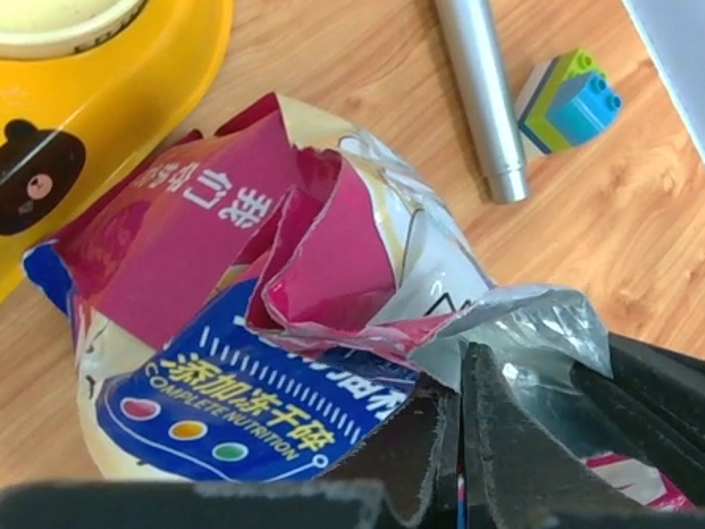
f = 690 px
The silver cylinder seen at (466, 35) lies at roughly 43.1 cm from the camera.
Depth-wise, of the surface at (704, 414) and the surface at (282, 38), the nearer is the surface at (704, 414).
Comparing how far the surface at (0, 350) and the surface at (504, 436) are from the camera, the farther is the surface at (0, 350).
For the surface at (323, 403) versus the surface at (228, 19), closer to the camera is the surface at (323, 403).
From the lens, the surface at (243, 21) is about 39.9 cm away.
